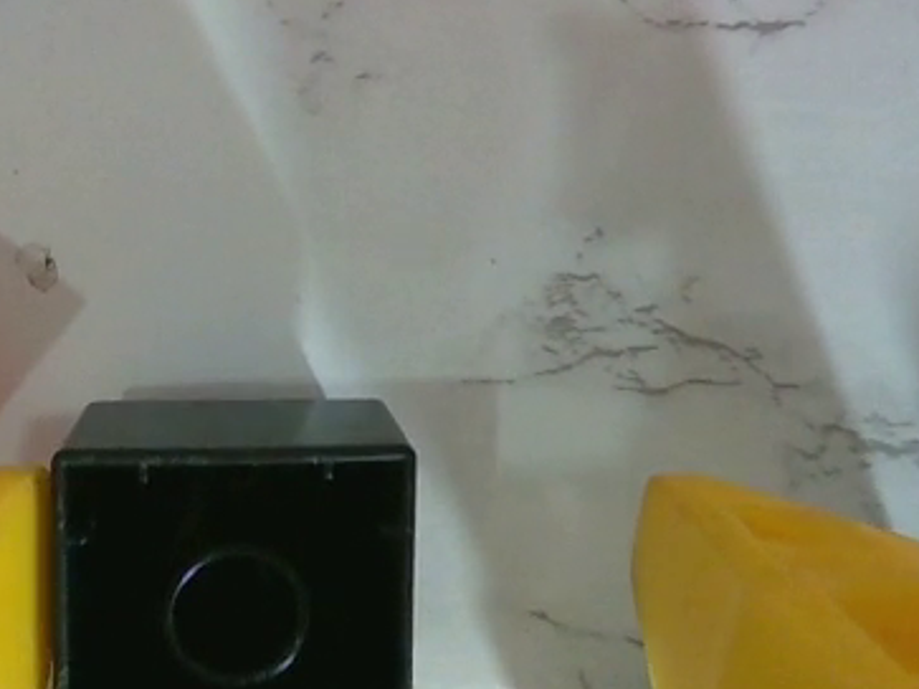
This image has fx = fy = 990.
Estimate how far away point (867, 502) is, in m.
0.118
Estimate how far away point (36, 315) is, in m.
0.107
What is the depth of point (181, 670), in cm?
8.5
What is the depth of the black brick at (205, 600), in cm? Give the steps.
True size ≈ 3.1 cm
Opposite edges: (54, 600), (411, 600)
Apparent size = 411 - 54 = 357 px
Depth = focal length × true size / apparent size = 990 × 3.1 / 357 = 8.6 cm
